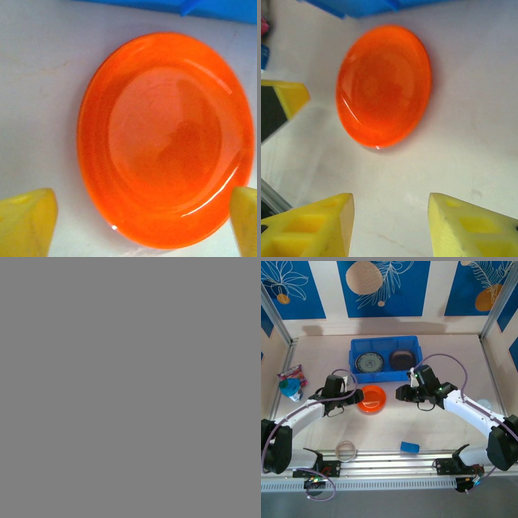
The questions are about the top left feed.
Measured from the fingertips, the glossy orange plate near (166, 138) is 8.7 cm away.
